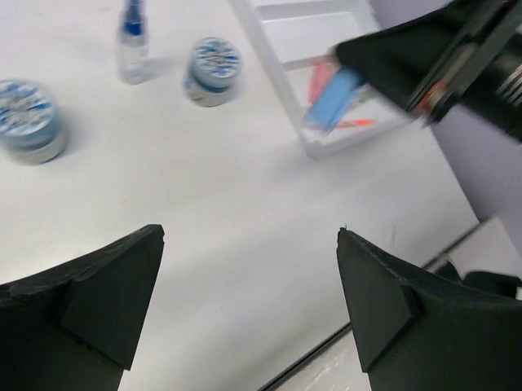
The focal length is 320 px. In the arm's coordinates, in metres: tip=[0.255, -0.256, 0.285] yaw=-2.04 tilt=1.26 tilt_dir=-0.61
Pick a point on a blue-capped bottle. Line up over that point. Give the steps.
Blue-capped bottle: at (133, 36)
Where the gripper would land: (163, 282)
Error right in the image ≈ -0.076 m
Error up in the image ≈ 0.254 m
Image right, in the arm's axes = (cos(yaw), sin(yaw)) = (cos(-2.04), sin(-2.04)) = (-0.452, -0.892)
Image up, in the arm's axes = (-sin(yaw), cos(yaw)) = (0.892, -0.452)
Move = error right × image right + error up × image up = -0.076 × (-0.452, -0.892) + 0.254 × (0.892, -0.452) = (0.261, -0.047) m
New position = tip + move = (0.255, -0.256) + (0.261, -0.047) = (0.516, -0.303) m
Distance to move = √(0.261² + (-0.047)²) = 0.265 m
Already lined up (within 0.02 m)? 0.265 ≥ 0.02, so no
